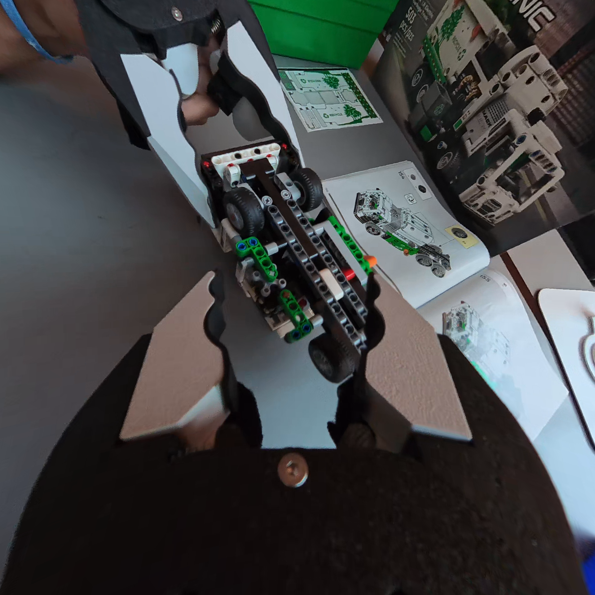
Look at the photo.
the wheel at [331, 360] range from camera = 14 centimeters.
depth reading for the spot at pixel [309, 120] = 34 centimeters.
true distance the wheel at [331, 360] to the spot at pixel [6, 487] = 21 centimeters.
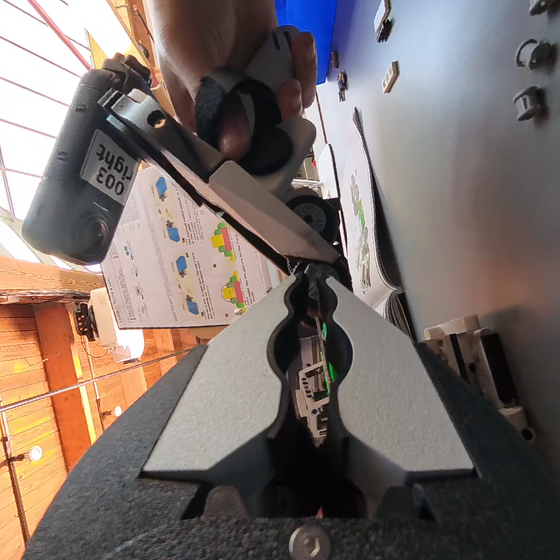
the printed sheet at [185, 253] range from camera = 61 centimeters.
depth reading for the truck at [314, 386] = 45 centimeters.
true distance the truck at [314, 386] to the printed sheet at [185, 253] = 33 centimeters.
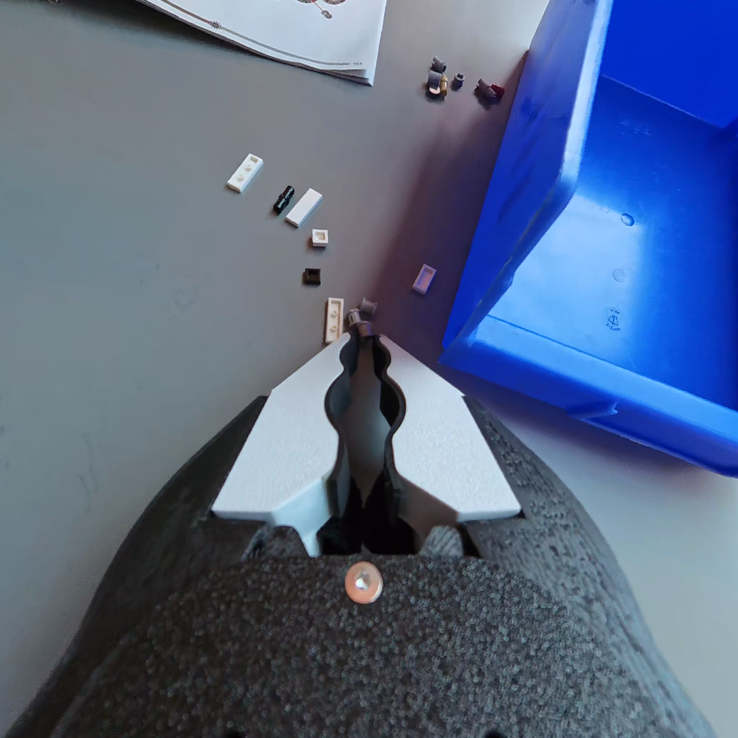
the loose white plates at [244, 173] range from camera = 17 centimeters.
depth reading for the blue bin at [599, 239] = 20 centimeters.
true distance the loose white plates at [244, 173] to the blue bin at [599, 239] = 22 centimeters.
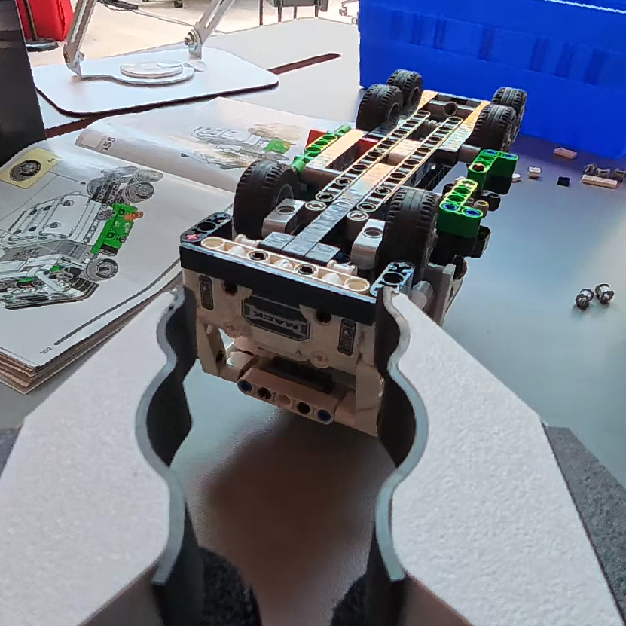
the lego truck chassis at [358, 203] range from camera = 22 centimeters.
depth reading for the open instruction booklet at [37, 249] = 34 centimeters.
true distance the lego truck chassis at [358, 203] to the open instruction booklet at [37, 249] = 21 centimeters.
